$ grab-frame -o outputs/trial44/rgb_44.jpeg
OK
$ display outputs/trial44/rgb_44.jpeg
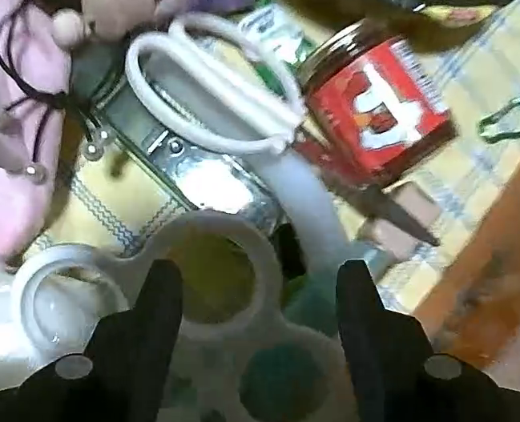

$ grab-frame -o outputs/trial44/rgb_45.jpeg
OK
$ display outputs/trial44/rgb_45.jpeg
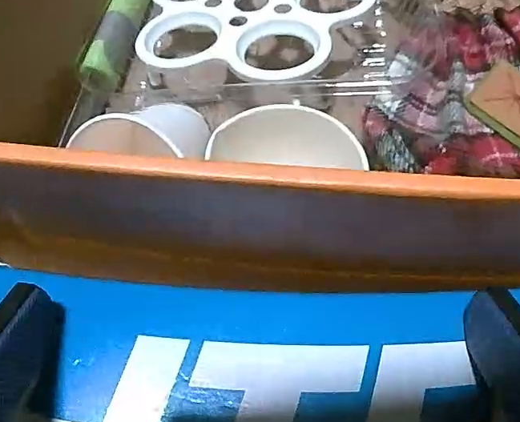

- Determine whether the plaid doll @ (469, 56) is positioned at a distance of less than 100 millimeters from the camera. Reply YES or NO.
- NO
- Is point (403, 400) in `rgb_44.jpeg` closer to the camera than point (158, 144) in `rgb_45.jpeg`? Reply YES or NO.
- YES
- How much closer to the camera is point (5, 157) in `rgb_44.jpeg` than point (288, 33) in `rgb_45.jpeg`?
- 55 millimeters
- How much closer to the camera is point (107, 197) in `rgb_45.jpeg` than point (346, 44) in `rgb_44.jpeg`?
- 83 millimeters
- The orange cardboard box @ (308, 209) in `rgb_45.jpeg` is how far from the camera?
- Around 100 millimeters
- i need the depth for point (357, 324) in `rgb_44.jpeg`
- Around 101 millimeters
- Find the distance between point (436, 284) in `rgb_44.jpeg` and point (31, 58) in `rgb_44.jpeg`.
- Around 196 millimeters
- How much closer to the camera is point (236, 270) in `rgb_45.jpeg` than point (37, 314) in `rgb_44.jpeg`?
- 22 millimeters
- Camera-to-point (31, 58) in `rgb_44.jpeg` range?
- Around 157 millimeters
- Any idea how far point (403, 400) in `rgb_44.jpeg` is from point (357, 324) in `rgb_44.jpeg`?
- Around 24 millimeters
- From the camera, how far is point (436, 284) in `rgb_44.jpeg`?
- Around 219 millimeters
